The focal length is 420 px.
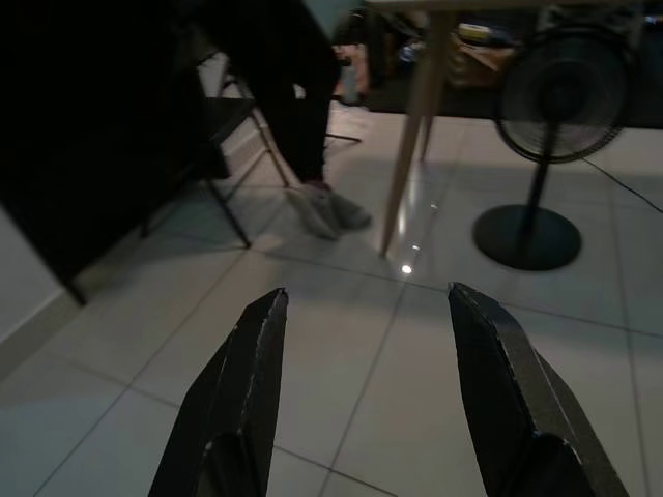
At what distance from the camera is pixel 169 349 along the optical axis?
105.6cm

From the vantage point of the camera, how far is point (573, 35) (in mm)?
916

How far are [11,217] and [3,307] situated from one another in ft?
0.71

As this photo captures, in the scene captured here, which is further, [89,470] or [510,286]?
[510,286]

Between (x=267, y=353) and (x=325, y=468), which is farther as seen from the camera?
(x=325, y=468)

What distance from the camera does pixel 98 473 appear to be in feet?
2.77

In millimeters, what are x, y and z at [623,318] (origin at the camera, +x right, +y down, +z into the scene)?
(672, 163, 986)

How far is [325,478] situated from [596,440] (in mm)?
856

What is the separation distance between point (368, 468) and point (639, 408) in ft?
1.80

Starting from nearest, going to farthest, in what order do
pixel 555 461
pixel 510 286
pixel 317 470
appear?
pixel 555 461 → pixel 317 470 → pixel 510 286

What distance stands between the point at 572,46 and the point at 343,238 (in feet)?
2.52

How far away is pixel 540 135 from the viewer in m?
1.01

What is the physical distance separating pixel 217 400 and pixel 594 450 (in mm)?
61

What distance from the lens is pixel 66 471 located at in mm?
855

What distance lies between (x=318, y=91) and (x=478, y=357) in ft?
3.96

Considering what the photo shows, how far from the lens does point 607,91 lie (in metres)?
0.93

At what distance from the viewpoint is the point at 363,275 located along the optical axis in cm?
119.8

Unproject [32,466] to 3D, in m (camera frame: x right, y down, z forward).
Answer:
(-0.627, 0.449, 0.871)

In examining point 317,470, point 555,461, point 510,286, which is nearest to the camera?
point 555,461

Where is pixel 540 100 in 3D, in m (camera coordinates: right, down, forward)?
(0.480, -0.349, 0.991)

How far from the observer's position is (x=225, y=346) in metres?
0.09

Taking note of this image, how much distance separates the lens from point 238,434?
0.219ft

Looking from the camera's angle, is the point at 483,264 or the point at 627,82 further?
the point at 483,264
